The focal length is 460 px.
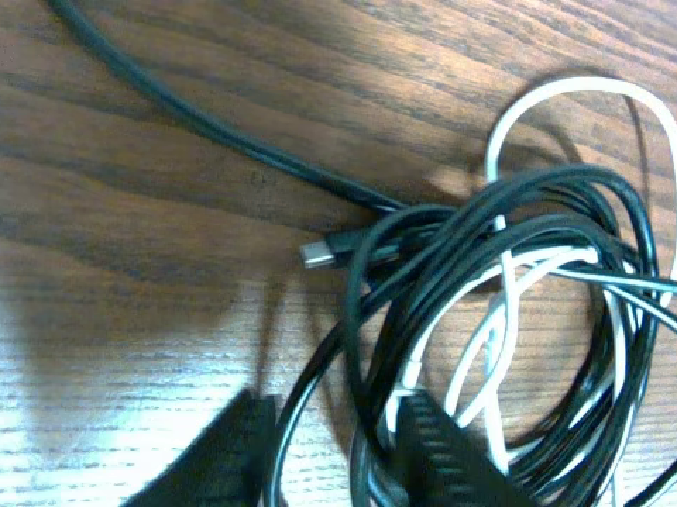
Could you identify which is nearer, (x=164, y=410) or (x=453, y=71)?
(x=164, y=410)

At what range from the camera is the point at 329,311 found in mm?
127

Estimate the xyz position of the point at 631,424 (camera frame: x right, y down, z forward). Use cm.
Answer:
(9.8, 5.7, 15.2)

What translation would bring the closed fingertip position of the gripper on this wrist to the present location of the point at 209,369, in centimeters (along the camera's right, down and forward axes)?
(-3.1, -0.4, 2.1)

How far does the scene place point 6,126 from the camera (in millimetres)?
95

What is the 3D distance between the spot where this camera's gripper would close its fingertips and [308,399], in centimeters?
2.9

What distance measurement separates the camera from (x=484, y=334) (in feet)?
0.455

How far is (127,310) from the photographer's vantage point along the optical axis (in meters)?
0.107

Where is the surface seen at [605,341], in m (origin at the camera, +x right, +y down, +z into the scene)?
(0.095, 0.031, 0.162)

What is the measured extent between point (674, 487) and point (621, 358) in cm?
9.2

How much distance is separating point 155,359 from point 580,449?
5.45 inches

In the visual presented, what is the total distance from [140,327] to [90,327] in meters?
0.011

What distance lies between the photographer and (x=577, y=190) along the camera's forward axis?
0.144 metres

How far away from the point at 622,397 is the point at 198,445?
146mm

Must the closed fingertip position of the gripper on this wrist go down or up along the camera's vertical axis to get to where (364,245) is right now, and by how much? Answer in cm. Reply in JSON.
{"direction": "up", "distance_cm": 3.6}

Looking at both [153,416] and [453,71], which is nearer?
[153,416]

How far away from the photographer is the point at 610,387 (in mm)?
159

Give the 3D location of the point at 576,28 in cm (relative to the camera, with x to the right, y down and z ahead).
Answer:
(7.8, -7.4, 14.9)

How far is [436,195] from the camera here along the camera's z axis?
0.136 m

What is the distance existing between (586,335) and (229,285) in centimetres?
13.0

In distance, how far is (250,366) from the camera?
0.395 ft

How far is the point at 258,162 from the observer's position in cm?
11.5

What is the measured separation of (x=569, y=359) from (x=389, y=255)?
88 mm

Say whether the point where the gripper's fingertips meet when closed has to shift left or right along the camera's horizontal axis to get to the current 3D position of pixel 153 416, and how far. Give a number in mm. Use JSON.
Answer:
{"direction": "left", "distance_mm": 44}

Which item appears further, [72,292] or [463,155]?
[463,155]
